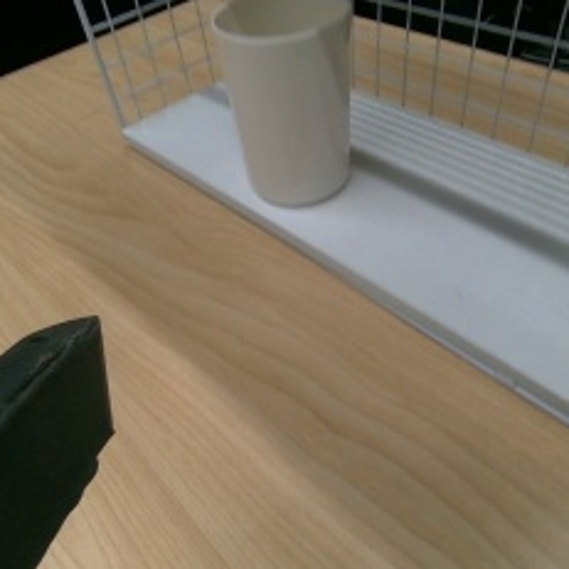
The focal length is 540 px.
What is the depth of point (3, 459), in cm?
6.1
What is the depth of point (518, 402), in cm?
24.3
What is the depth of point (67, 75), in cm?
53.1
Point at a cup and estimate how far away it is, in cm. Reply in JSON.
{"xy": [289, 99], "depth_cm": 26.9}
